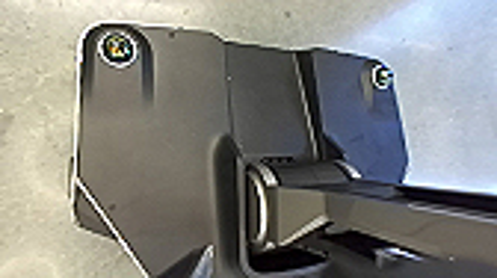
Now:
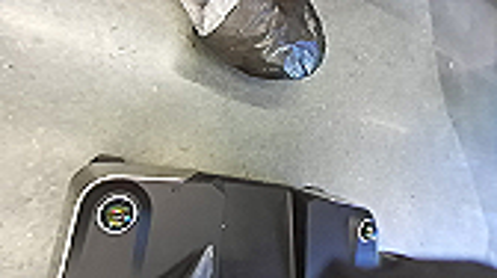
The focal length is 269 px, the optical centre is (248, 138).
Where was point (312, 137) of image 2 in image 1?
[316, 25]
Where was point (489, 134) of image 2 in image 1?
out of view
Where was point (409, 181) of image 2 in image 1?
[431, 65]
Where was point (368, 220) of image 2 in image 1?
[380, 66]
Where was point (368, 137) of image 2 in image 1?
[378, 21]
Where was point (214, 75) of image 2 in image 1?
out of view
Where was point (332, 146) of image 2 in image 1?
[340, 33]
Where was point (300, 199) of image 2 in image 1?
[304, 52]
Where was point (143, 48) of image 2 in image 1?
out of view
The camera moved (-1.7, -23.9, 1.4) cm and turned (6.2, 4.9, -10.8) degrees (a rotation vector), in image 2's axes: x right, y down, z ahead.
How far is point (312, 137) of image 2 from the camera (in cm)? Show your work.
Same point in image 1: (316, 25)
Lens distortion: small
Corrected for the turn = (316, 25) rotated by (-6.2, -4.9, 10.8) degrees = (306, 71)
Disparity in y = 71 − 137 = -66 px
Pixels from centre = 71 − 138 = -67 px
Depth = (focal length × move down − pixels from centre × move ahead) ÷ disparity = (269 × (-23.9) − (-67) × 1.4) ÷ (-66) = (-6429.1 − (-93.8)) ÷ (-66) = -6335.3 ÷ (-66) = 96.0 cm
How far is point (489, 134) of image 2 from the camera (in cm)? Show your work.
Same point in image 1: out of view, so can't triangulate
Depth ≈ 165.3 cm
